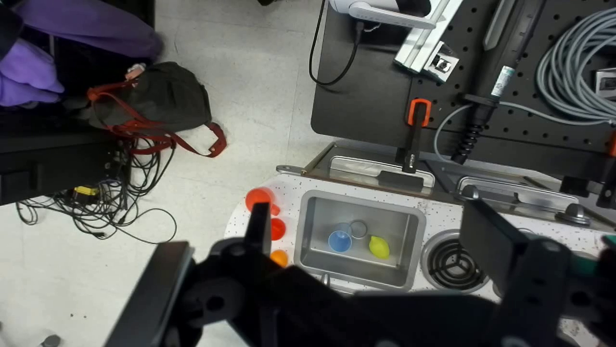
So how far away from us is the surface at 180,269 in this picture (millimeters)?
About 102 mm

Tell me how far into the scene the surface at 378,43 sits, measured from the camera. Measure in millimeters.
About 512 mm

Verify: the surface at 134,247 has smaller depth from the camera than the surface at 372,229.
No

